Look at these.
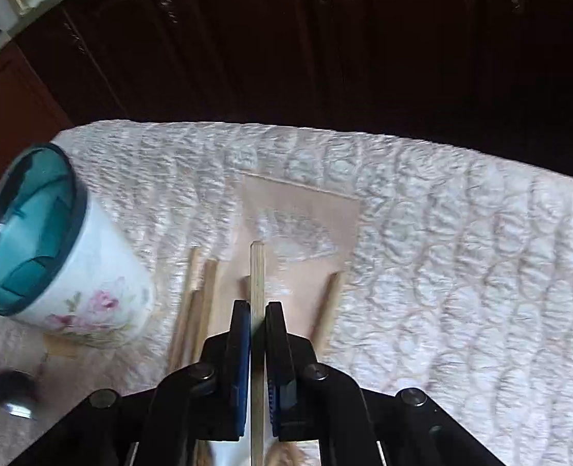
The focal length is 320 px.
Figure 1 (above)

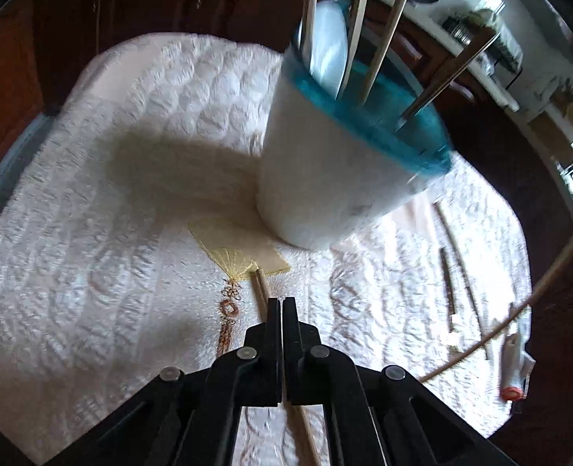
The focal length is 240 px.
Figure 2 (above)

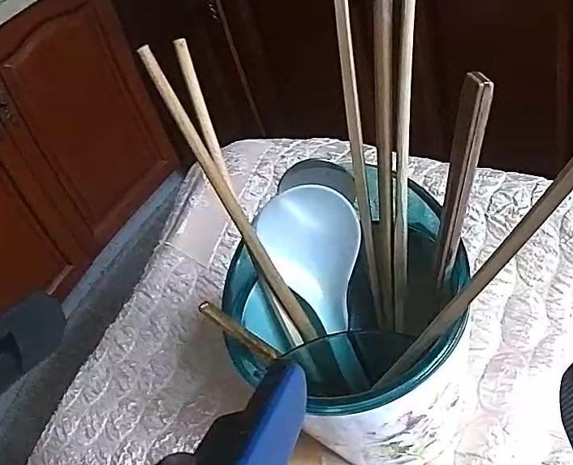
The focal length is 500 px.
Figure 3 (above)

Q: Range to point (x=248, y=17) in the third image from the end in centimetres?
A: 64.2 cm
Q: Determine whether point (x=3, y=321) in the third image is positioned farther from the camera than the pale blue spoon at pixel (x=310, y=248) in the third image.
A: No
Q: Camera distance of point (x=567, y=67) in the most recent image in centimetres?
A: 72.5 cm
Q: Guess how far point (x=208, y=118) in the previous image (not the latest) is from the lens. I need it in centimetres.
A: 20.7 cm
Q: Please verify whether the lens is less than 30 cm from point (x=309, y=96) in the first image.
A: No
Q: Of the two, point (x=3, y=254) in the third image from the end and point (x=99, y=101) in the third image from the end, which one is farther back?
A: Point (x=99, y=101) in the third image from the end
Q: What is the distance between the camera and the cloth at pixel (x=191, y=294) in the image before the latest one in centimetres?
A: 13.8 cm
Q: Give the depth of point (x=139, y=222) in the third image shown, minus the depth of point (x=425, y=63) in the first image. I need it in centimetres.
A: 85.7 cm
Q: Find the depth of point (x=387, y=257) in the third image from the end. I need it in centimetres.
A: 22.0 cm
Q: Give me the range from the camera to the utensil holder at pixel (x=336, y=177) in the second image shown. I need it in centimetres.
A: 11.4 cm
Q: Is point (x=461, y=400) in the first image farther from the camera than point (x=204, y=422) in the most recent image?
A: No
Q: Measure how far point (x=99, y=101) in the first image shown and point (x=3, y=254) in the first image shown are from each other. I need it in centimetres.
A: 109.5 cm
